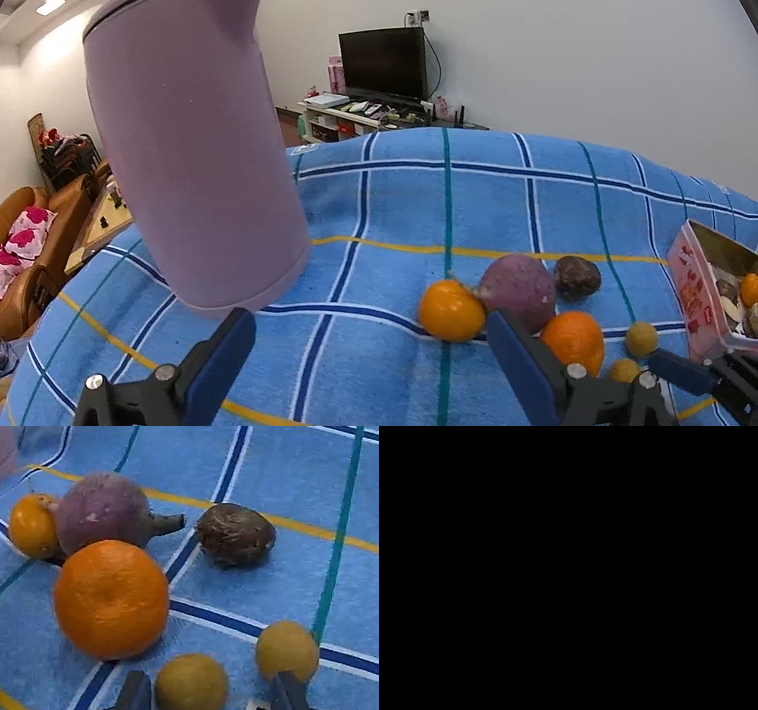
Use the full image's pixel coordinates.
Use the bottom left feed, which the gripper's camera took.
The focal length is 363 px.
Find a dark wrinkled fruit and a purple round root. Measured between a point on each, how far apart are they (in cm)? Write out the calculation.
Dark wrinkled fruit: pixel (234, 536), depth: about 17.0 cm
Purple round root: pixel (101, 515), depth: about 15.2 cm
Offset in the image plane: about 6.0 cm
Depth offset = 17.0 - 15.2 = 1.8 cm
Straight-line distance = sqrt(offset in the image plane^2 + depth offset^2) = sqrt(6.0^2 + 1.8^2) = 6.3 cm
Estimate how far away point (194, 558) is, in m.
0.192
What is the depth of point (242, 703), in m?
0.135
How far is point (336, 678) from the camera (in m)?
0.141
